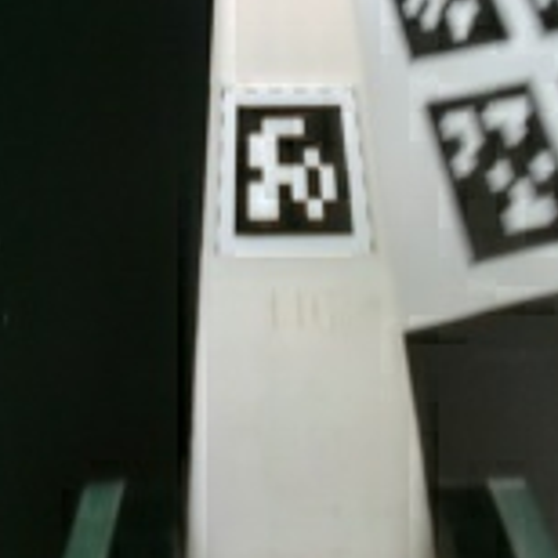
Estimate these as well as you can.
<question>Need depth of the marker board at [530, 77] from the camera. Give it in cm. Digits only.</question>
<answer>24.2</answer>
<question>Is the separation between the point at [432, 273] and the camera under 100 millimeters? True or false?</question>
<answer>false</answer>
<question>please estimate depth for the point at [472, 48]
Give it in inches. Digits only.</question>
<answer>9.7</answer>
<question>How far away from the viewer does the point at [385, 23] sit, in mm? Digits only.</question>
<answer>251</answer>
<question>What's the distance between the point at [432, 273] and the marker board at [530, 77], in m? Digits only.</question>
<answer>0.081</answer>
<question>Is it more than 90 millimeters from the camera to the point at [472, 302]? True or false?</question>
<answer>true</answer>
